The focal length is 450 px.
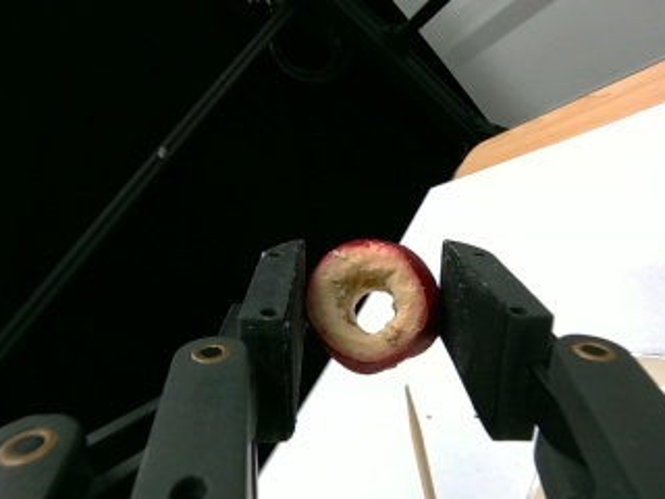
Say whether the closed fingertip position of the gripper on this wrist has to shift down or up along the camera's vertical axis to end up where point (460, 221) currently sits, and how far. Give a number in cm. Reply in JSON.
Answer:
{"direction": "up", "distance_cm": 3.7}

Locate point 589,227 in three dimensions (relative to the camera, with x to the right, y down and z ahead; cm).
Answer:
(18.7, -1.6, 32.7)

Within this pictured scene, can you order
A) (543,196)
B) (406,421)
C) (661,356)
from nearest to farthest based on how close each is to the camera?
(661,356) → (406,421) → (543,196)

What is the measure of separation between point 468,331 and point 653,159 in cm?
32.0

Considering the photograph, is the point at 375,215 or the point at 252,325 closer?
the point at 252,325

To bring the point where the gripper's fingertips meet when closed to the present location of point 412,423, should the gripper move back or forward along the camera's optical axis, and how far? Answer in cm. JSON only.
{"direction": "forward", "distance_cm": 23.9}

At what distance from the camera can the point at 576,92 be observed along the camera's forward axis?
141.0cm

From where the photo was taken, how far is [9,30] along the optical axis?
103.4 centimetres

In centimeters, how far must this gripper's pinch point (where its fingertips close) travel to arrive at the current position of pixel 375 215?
128.4

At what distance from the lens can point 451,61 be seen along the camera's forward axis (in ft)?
5.284

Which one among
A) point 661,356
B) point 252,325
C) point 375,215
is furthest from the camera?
point 375,215

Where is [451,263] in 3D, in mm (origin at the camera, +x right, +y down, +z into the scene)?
(25, 3, 95)

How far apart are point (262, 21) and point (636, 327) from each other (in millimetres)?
1300

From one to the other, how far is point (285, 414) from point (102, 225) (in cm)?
113.2

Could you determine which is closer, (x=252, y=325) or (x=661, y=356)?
(x=252, y=325)

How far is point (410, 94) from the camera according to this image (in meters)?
1.401

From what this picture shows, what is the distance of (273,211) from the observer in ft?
4.095

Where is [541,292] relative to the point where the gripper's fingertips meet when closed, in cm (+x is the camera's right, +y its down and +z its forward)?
(14.2, 2.5, 21.4)

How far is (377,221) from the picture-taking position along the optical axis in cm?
138.7

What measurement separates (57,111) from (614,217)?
1168 millimetres

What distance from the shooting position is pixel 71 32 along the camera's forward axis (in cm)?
108.4

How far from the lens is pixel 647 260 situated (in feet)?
0.885

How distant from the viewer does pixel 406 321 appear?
79 mm

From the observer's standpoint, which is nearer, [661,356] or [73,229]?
[661,356]

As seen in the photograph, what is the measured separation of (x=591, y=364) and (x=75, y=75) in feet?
4.216

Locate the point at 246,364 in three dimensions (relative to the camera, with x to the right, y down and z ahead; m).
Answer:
(-0.013, 0.017, 0.066)

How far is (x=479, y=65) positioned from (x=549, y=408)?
1.698 metres
